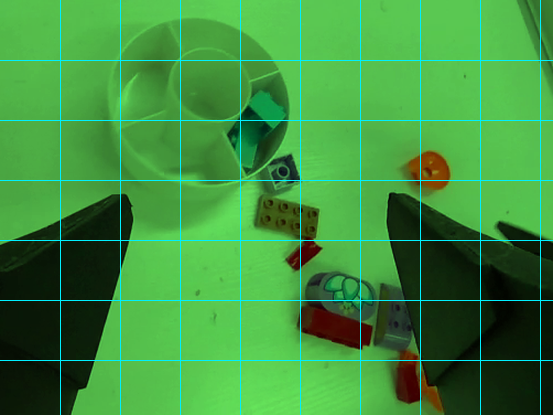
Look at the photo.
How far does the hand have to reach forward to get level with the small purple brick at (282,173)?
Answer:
18.4 cm.
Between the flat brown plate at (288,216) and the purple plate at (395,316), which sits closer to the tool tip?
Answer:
The flat brown plate.
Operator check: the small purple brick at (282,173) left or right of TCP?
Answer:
Right.
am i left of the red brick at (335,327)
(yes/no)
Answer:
Yes.
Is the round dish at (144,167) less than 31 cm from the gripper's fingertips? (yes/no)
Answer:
Yes.
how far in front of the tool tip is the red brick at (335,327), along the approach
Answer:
4.5 cm.
